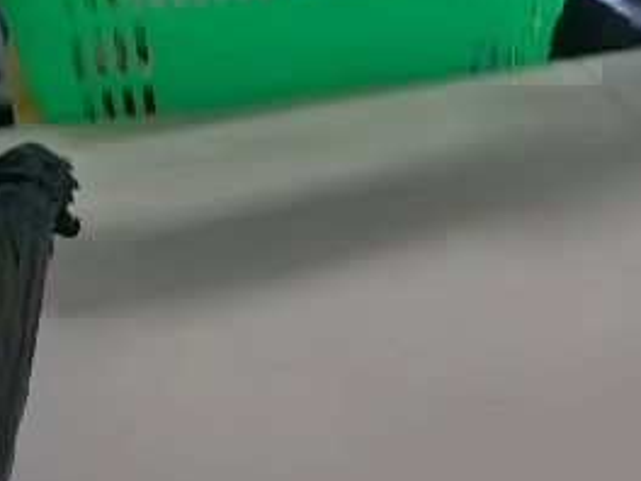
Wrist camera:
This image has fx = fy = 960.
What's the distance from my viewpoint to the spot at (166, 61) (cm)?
53.4
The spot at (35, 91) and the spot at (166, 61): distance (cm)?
7.5
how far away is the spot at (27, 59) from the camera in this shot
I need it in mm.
513
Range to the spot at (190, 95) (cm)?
55.0
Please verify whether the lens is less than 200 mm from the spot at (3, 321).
yes
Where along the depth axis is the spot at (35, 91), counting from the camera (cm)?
52.8
